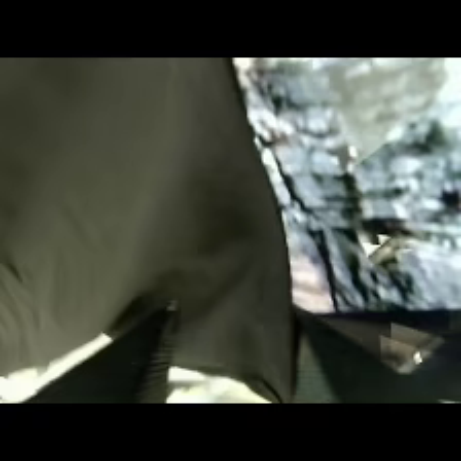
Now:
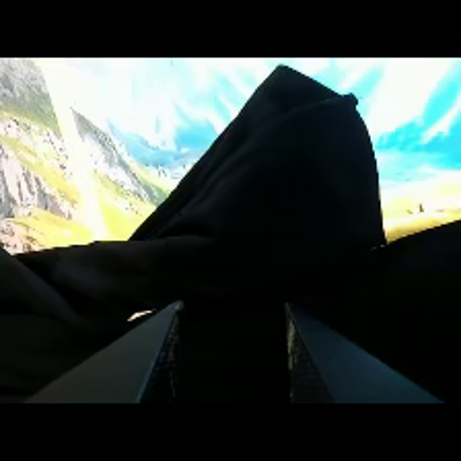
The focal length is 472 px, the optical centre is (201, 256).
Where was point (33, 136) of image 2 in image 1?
out of view
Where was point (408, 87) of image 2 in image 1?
out of view
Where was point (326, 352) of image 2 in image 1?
on the gripper
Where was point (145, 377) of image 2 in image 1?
on the gripper
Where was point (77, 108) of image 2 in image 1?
out of view
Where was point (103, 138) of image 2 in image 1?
out of view
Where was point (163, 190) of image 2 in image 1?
out of view
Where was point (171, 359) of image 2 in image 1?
on the gripper
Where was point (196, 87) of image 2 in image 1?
out of view
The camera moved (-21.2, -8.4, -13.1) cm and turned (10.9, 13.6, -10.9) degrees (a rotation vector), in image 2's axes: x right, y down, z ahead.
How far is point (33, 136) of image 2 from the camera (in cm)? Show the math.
Same point in image 1: out of view, so can't triangulate
Depth ≈ 51.5 cm
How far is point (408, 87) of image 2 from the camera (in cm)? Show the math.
Same point in image 1: out of view, so can't triangulate
Depth ≈ 30.2 cm
